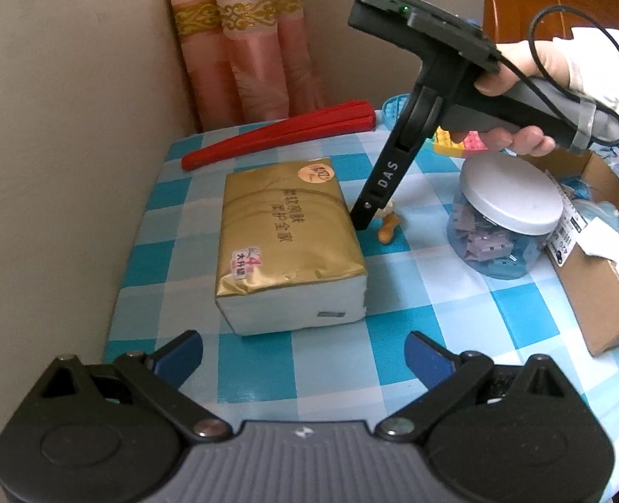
Along the viewing direction, how far away is point (x=73, y=177)?
203mm
Find the distance between point (x=554, y=189) and the camera.
208mm
how far away is point (x=391, y=248) from the camera in this shot
269mm
Find the distance between point (x=412, y=220) and the camera.
290mm
distance from camera to point (x=431, y=473)?
42mm
Give the depth of point (x=105, y=448) relative to the camera.
43mm
